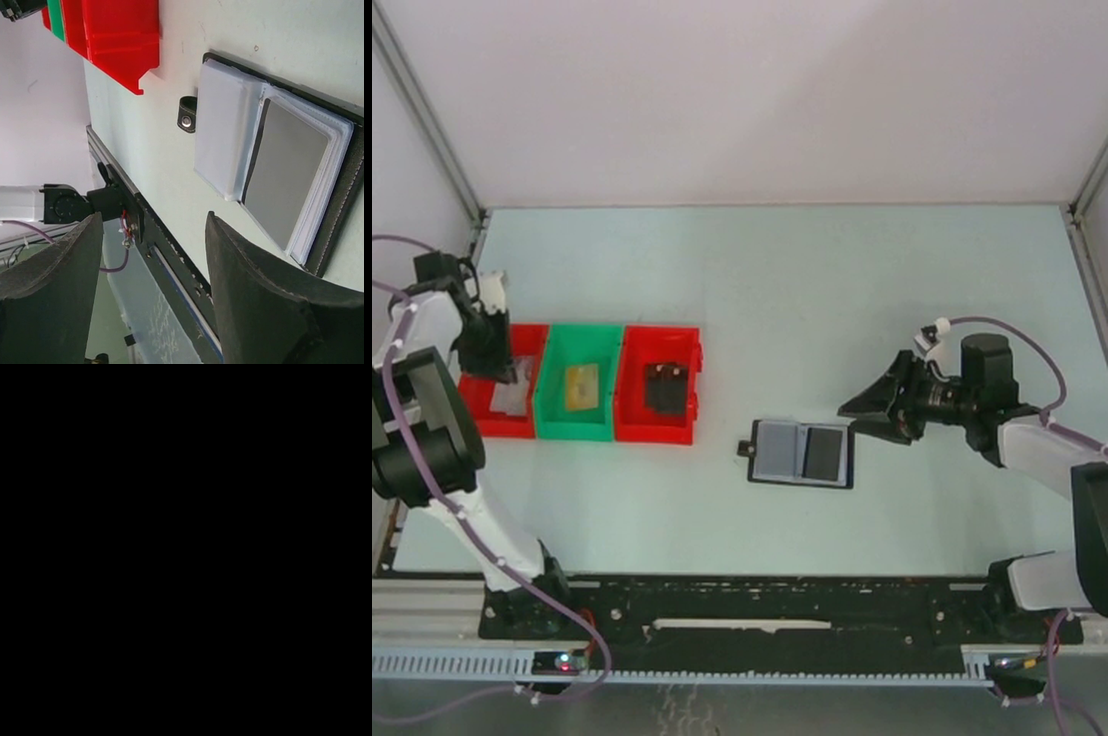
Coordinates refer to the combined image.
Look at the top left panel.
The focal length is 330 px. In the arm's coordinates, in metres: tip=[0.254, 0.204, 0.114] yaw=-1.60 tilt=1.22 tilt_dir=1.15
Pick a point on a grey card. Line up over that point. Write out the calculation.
Grey card: pixel (287, 167)
Where the gripper would land: (310, 181)
Gap right in the image: about -0.018 m
Gap up in the image: about -0.001 m
Image right, in the arm's axes = (cos(yaw), sin(yaw)) = (cos(-1.60), sin(-1.60)) = (-0.029, -1.000)
Image up, in the arm's axes = (-sin(yaw), cos(yaw)) = (1.000, -0.029)
Move = gap right * image right + gap up * image up = -0.018 * (-0.029, -1.000) + (-0.001) * (1.000, -0.029) = (0.000, 0.018) m
New position = tip + move = (0.254, 0.204) + (0.000, 0.018) = (0.254, 0.222) m
Distance to move = sqrt(0.000^2 + 0.018^2) = 0.018 m
Lined up before moving (within 0.02 m)? 0.018 < 0.02, so yes
